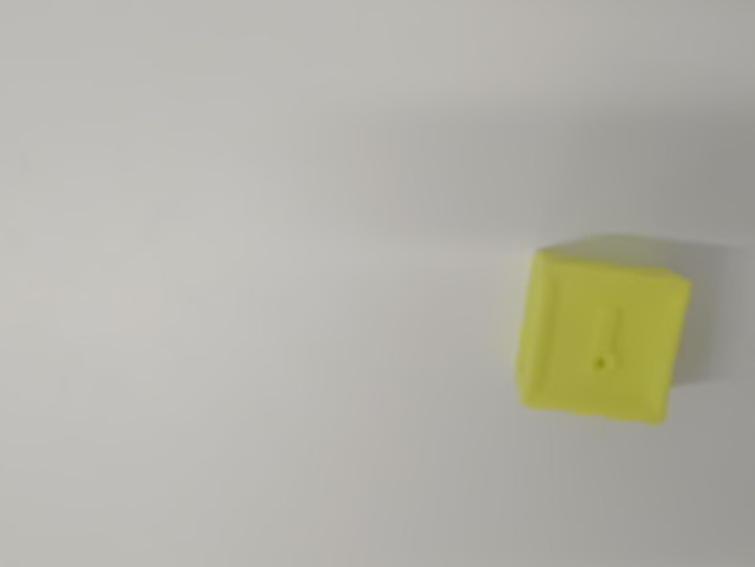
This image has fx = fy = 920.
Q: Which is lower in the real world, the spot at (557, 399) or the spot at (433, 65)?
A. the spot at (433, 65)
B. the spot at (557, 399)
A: A
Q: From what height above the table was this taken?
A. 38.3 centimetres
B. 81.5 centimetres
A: A
